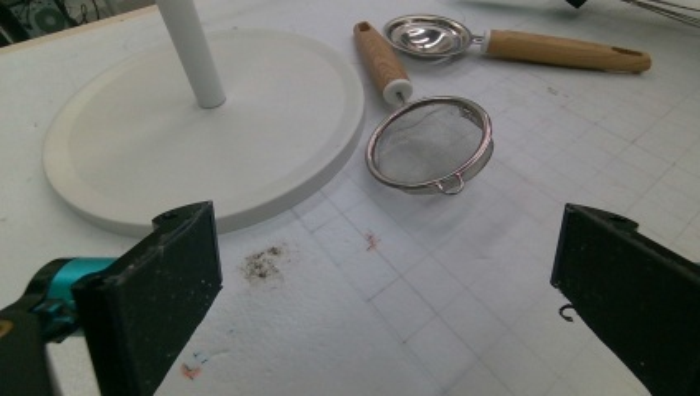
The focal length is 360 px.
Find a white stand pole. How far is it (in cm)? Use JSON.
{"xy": [207, 94], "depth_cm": 23.2}
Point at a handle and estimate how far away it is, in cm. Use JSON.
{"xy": [519, 45], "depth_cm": 27.6}
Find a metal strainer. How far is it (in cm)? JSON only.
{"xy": [431, 144], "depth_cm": 22.9}
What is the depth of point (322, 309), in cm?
16.0
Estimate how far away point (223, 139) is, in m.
0.22
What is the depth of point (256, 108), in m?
0.24
